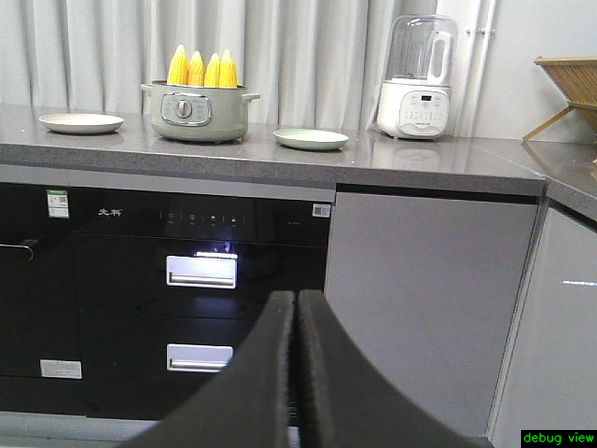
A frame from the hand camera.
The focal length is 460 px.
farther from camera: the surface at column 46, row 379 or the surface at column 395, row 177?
the surface at column 46, row 379

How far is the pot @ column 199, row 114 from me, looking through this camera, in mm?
approximately 1078 mm

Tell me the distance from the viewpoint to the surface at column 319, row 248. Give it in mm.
approximately 1083 mm

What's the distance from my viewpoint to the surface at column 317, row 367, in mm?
approximately 81 mm

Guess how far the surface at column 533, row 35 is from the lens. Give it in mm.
approximately 1523 mm

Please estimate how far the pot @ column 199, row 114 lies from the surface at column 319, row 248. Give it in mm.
approximately 421 mm

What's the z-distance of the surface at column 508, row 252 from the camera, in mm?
approximately 1075 mm

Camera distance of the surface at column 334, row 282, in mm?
approximately 1106 mm

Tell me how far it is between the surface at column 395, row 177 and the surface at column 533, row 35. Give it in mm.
approximately 904 mm

